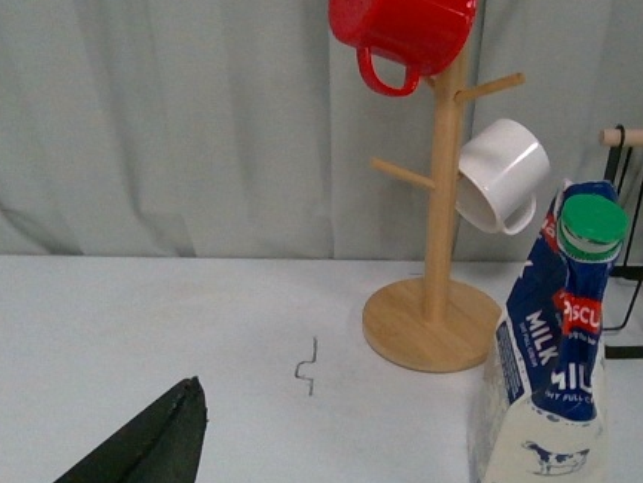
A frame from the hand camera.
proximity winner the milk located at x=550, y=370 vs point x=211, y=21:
the milk located at x=550, y=370
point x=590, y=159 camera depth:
525 mm
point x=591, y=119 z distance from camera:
506 mm
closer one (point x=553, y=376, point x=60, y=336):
point x=553, y=376
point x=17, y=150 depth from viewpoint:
568 mm
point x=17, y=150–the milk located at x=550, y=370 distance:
503 mm
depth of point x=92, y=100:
522 mm
